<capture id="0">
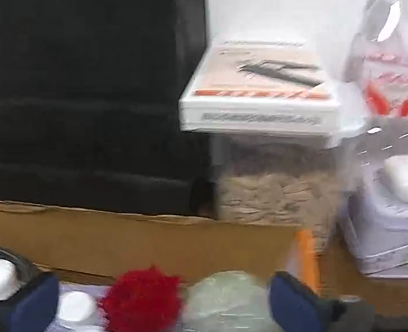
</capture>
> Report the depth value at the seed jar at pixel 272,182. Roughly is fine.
313 mm
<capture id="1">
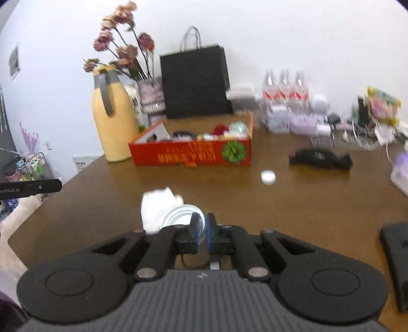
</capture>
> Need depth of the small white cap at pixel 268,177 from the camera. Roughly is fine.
374 mm
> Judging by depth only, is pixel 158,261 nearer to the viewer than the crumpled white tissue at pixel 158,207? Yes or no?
yes
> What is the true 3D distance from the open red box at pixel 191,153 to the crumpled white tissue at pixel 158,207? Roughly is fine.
179 mm
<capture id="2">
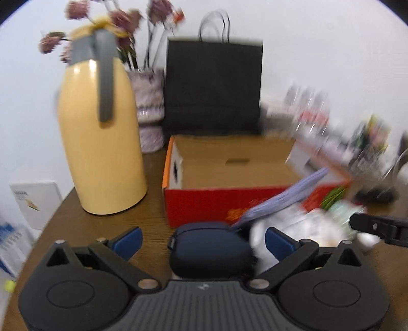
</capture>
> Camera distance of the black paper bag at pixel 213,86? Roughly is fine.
446 mm
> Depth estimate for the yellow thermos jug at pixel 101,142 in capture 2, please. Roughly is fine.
235 mm
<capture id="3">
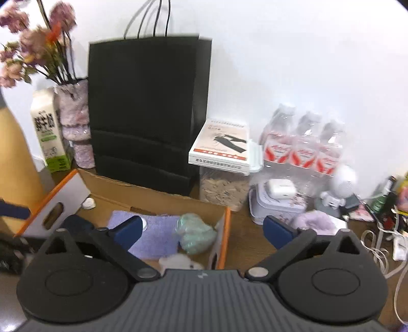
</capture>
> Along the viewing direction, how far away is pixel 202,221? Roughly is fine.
305 mm
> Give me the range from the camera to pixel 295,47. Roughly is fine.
281 mm
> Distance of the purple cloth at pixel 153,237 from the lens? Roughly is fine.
313 mm
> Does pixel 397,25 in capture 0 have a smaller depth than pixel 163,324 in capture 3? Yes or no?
no
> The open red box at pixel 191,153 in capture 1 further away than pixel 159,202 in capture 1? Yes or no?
yes
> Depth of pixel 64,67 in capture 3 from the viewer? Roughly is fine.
305 mm
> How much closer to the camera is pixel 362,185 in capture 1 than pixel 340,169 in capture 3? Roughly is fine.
55 mm
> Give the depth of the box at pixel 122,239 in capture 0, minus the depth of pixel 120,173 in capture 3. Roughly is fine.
-137 mm
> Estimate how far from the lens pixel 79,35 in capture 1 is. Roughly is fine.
729 mm
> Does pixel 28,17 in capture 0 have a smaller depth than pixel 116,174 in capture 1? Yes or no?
yes
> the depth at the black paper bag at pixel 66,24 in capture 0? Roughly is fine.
290 mm
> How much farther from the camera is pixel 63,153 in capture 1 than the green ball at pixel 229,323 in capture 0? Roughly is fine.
1048 mm
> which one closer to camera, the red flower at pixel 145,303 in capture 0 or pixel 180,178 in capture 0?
the red flower at pixel 145,303 in capture 0
